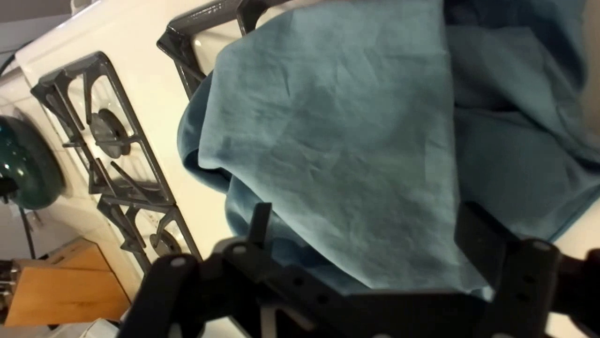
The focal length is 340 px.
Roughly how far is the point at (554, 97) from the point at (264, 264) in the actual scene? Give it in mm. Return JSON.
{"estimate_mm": 155}
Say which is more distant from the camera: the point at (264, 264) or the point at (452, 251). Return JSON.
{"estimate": "point at (452, 251)"}
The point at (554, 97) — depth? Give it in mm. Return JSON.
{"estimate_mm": 161}
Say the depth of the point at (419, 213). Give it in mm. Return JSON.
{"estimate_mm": 170}
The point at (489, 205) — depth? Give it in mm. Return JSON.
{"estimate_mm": 188}
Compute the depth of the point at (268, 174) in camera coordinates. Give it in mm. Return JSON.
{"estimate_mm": 183}
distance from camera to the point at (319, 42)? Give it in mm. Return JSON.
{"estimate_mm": 189}
